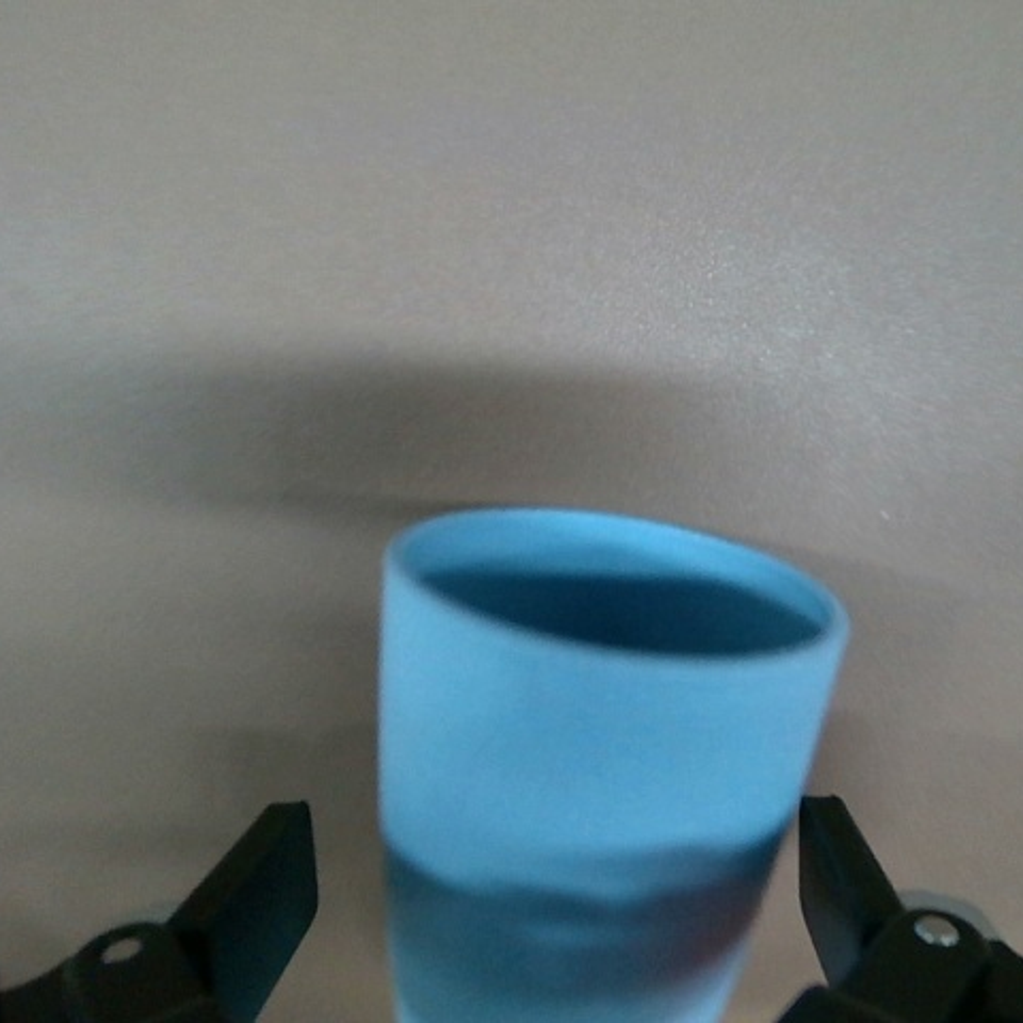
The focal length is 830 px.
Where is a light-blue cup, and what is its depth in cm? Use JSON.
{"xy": [610, 683], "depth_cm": 11.1}
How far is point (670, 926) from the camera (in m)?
0.126
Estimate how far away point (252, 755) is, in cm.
17.5
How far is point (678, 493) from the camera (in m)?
0.167
